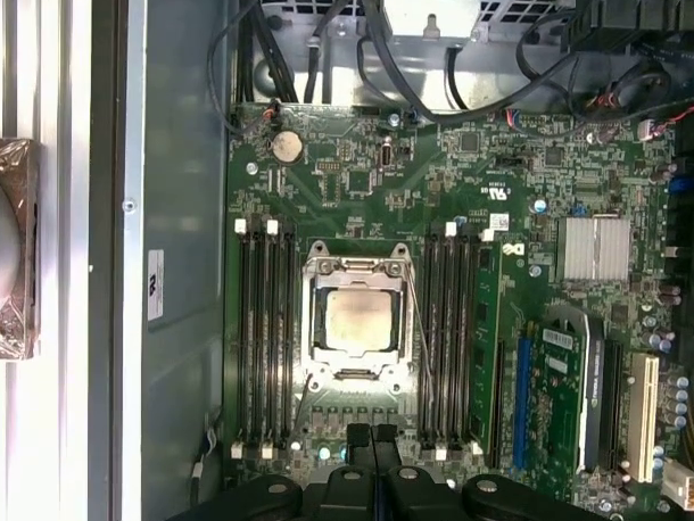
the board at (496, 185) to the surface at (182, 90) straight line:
20.4 cm
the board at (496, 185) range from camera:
30.8 cm
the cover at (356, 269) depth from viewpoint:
30.2 cm
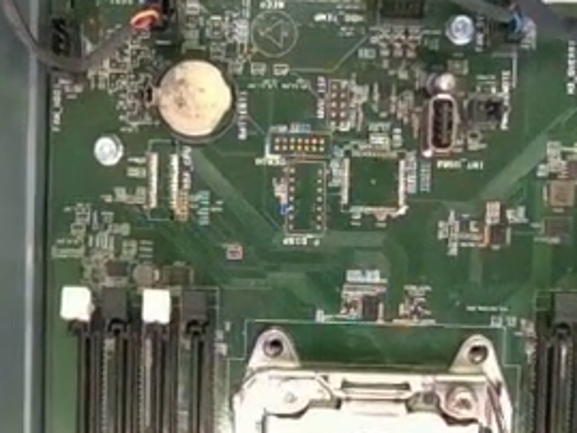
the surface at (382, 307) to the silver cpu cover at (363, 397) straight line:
2.5 cm
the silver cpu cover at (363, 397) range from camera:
22.6 cm
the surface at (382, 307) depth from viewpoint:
23.2 cm
